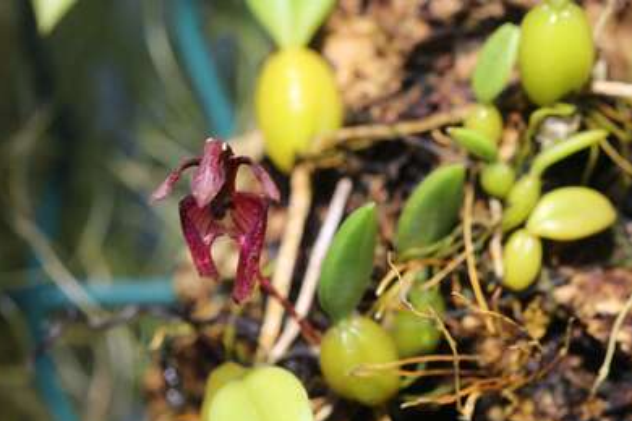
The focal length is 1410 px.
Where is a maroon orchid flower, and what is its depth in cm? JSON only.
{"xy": [222, 211], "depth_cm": 14.5}
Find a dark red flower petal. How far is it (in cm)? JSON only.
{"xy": [248, 240], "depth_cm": 14.5}
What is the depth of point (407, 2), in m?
0.18
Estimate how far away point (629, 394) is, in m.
0.16
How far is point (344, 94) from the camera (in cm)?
18.3
